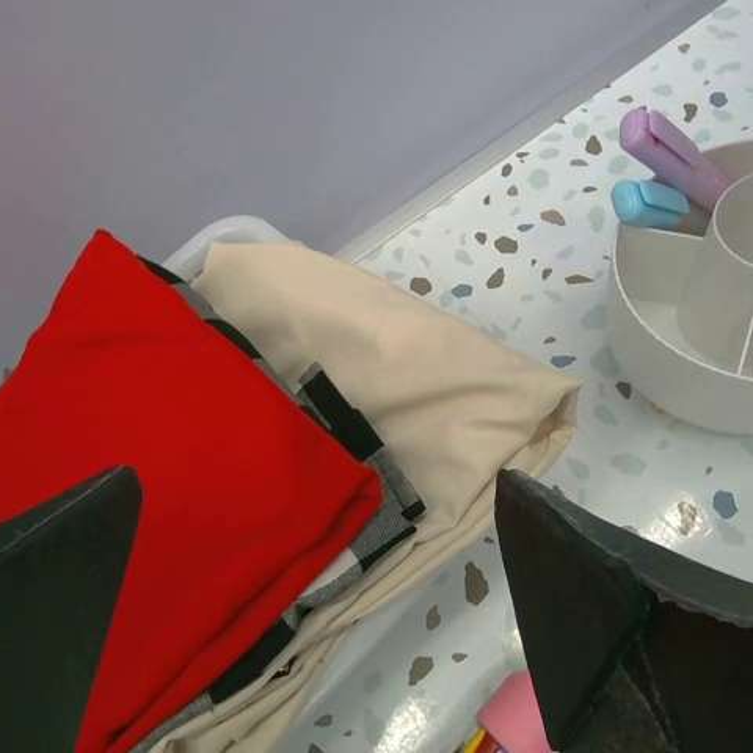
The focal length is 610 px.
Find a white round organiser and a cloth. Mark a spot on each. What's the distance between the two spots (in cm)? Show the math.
White round organiser: at (664, 278), depth: about 35.3 cm
Cloth: at (124, 380), depth: about 30.1 cm
Difference in the image plane: about 30.0 cm
Depth difference = 35.3 - 30.1 = 5.2 cm
Total distance = sqrt(difference in the image plane^2 + depth difference^2) = sqrt(30.0^2 + 5.2^2) = 30.4 cm
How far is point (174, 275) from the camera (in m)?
0.362
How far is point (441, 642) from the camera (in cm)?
35.8
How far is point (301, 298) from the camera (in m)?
0.341
